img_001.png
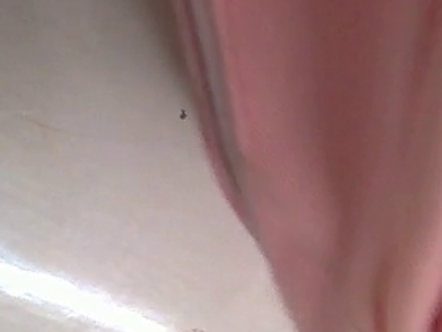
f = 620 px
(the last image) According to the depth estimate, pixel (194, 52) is 147 mm from the camera.
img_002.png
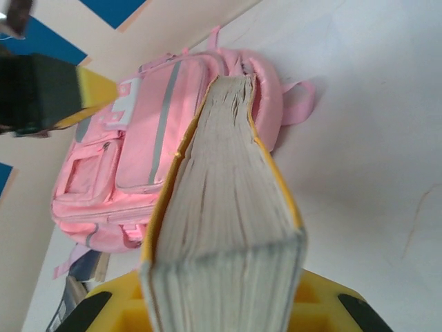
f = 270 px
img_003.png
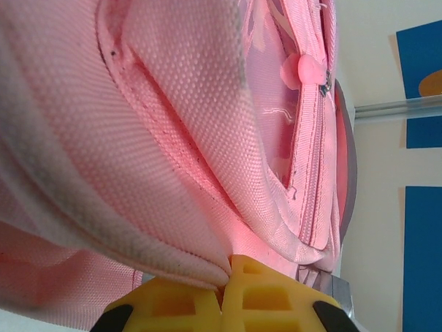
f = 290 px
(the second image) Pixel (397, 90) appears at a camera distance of 292 mm.
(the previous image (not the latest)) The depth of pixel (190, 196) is 65 mm.
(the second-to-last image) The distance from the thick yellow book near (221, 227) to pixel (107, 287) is 34 mm.
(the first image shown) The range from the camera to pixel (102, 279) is 162 mm.
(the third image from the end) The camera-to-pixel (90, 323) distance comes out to 165 mm.
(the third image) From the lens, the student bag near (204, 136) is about 68 mm away.
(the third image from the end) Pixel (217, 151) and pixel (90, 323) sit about 58 mm from each other.
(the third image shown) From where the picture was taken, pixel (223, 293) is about 69 mm away.
